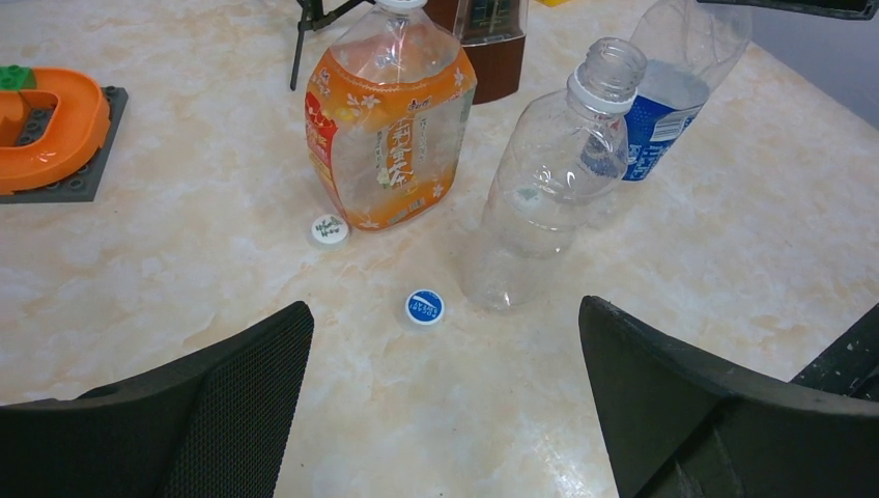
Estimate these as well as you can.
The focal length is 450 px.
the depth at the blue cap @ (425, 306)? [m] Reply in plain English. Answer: Seen from the camera, the blue cap @ (425, 306) lies at a depth of 0.330 metres.
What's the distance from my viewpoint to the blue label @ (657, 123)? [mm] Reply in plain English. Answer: The distance between the lens and the blue label @ (657, 123) is 315 millimetres.
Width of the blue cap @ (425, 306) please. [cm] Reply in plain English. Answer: The blue cap @ (425, 306) has a width of 2.8 centimetres.
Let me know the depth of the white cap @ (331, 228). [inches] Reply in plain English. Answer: The distance between the lens and the white cap @ (331, 228) is 14.1 inches.
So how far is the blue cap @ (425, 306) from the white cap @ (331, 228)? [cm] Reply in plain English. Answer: The blue cap @ (425, 306) and the white cap @ (331, 228) sit about 10.1 centimetres from each other.
